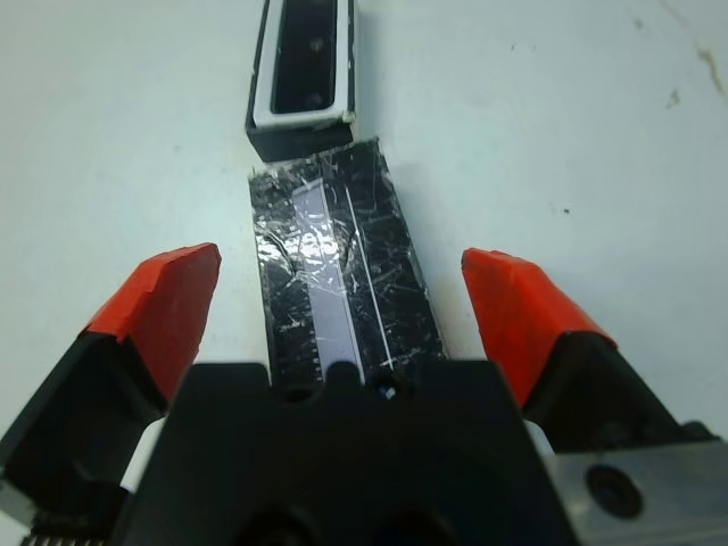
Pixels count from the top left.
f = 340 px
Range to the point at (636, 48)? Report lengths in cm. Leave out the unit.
15.6

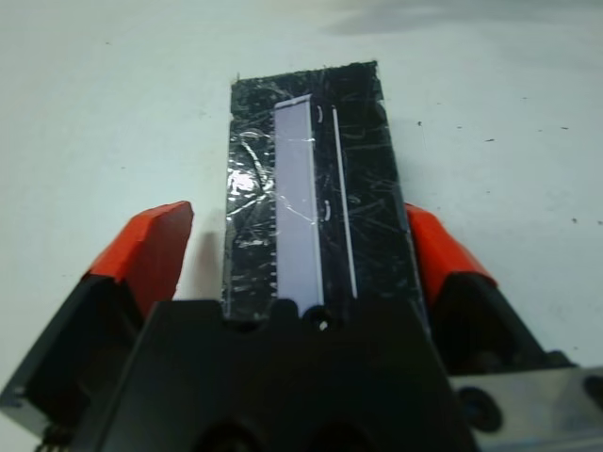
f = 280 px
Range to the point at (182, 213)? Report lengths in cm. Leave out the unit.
11.1

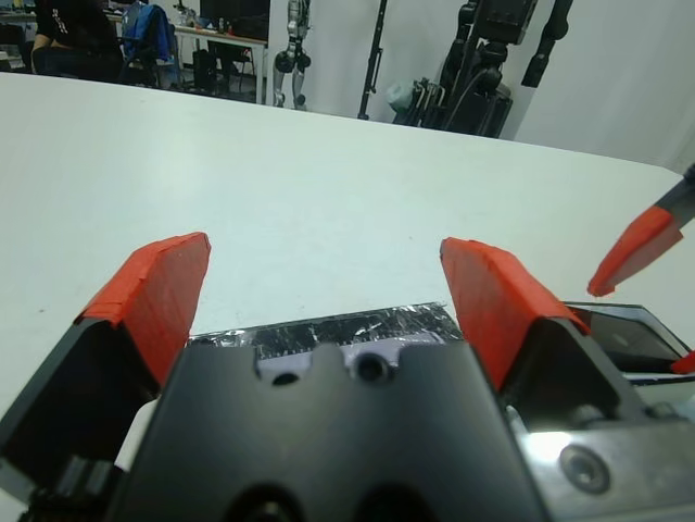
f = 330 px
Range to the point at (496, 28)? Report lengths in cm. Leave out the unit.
156.8

